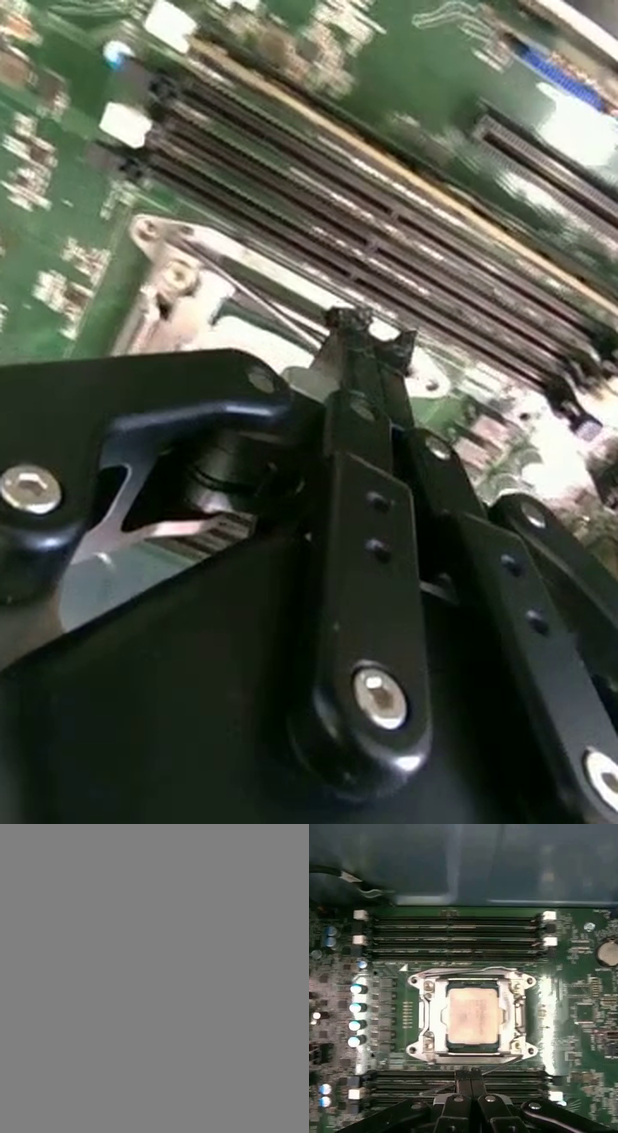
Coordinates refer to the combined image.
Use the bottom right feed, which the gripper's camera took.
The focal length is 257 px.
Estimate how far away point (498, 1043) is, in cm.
19.8
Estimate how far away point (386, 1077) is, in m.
0.20
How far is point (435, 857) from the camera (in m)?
0.15
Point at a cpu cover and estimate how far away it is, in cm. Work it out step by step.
Pixel: (429, 1016)
Endpoints: (419, 1016), (524, 1014)
Size in pixels = sqrt((524 - 419)^2 + (1016 - 1014)^2) = 105 px
Real size: about 8.3 cm
Distance = focal length * real size / size in pixels = 257 * 8.3 / 105 = 20.3 cm
